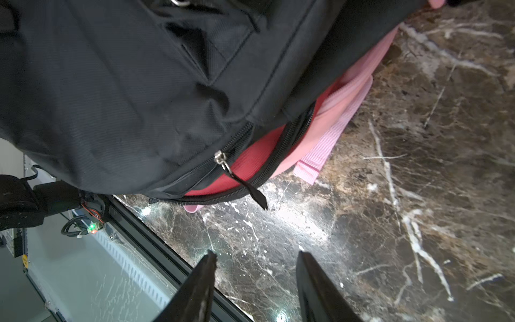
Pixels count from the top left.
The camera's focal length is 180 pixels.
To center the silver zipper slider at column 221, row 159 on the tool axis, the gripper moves 2.4 cm to the left and 3.5 cm up.
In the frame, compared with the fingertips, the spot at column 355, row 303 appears lower.
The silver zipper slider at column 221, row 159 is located 6.2 cm from the end effector's fingertips.
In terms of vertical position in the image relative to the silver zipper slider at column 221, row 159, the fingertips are further down.
